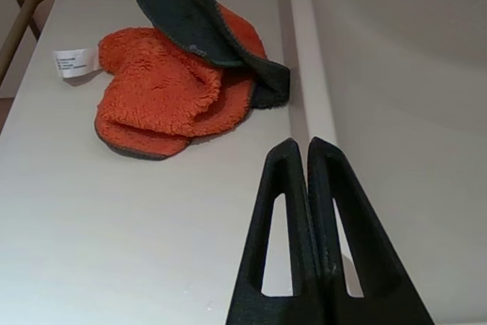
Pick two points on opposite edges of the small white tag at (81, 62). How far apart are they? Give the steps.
True size: about 3.2 cm
Edge pixels: (55, 64), (98, 61)
Size in the image = sqrt((98 - 55)^2 + (64 - 61)^2) = 43 px
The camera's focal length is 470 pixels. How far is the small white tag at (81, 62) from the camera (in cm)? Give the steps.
Distance = focal length * true size / size in the image = 470 * 3.2 / 43 = 35.0 cm
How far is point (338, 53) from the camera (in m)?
0.403
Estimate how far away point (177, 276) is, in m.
0.279
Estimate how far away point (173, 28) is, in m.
0.335
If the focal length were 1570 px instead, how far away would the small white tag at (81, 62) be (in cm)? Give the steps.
Distance = focal length * true size / size in the image = 1570 * 3.2 / 43 = 116.8 cm
